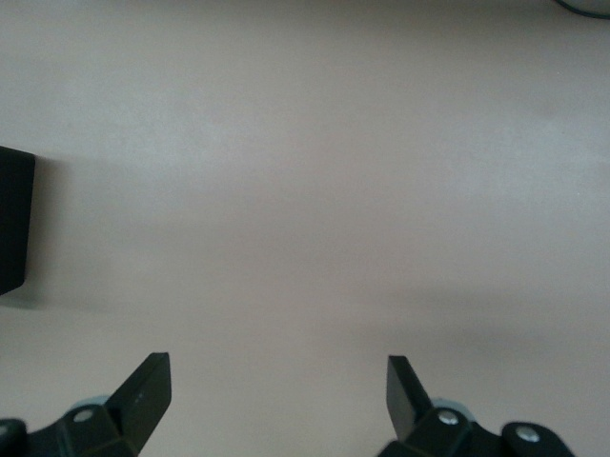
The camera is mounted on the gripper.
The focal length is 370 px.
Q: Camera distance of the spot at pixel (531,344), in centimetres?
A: 60.6
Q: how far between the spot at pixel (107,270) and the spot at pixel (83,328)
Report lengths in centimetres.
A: 10.7
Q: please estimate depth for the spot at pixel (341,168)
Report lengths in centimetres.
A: 58.2
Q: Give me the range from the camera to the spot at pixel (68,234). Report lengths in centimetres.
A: 59.2
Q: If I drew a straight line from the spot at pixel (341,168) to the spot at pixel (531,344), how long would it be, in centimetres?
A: 42.9
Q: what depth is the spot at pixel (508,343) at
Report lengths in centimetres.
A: 60.6
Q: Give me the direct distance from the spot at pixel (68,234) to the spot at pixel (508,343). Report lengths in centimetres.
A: 74.3
